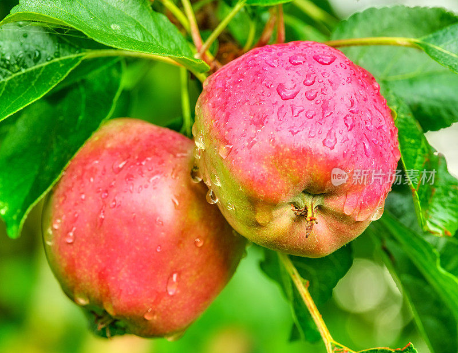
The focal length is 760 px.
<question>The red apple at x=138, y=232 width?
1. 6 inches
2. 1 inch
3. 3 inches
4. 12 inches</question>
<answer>3</answer>
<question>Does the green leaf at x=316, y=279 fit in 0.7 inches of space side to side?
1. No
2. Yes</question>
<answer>1</answer>
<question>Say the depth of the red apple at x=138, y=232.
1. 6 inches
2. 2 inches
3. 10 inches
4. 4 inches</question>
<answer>3</answer>
